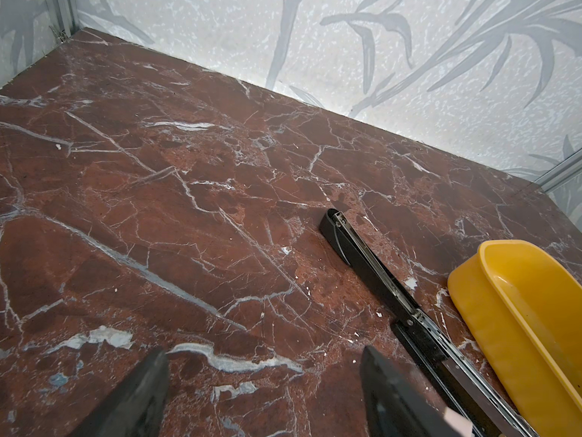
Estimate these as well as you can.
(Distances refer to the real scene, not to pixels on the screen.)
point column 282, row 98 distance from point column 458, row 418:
0.51 meters
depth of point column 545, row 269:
0.39 meters
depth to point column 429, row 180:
0.54 meters
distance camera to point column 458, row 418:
0.19 meters
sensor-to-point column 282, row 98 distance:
0.52 meters
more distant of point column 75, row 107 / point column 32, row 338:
Point column 75, row 107
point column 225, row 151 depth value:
0.36 meters
